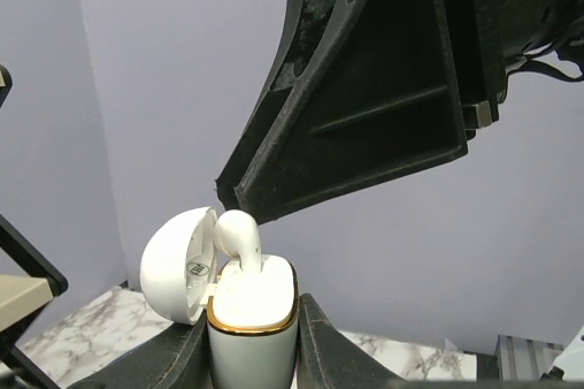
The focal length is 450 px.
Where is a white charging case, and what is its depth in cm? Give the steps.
Location: (252, 306)
Edges: (171, 218), (291, 382)
Size in the image = sqrt((291 - 171)^2 + (382 - 218)^2) = 203 px
Physical size: about 5.4 cm
Distance = focal length * physical size / size in the image = 450 * 5.4 / 203 = 12.0 cm
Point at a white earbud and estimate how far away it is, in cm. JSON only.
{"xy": [236, 228], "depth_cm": 13.7}
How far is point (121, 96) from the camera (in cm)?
82.8
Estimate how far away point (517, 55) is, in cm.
19.0
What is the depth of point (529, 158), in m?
0.612
